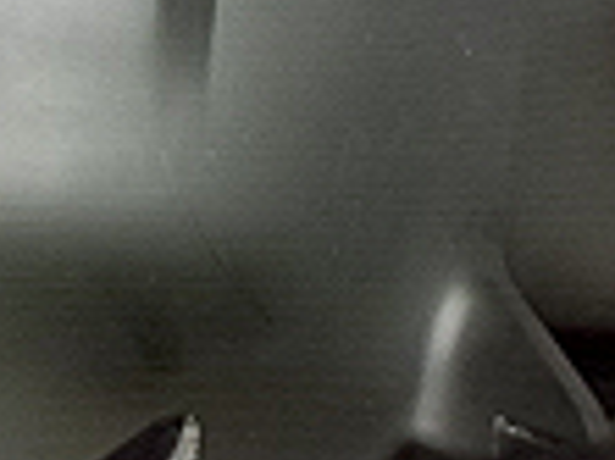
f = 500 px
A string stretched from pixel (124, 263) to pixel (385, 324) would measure 9 cm.
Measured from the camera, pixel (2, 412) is 12 cm away.
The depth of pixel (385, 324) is 18 cm.
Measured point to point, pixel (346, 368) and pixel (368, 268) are 4 cm apart.
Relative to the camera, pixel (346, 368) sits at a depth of 17 cm.
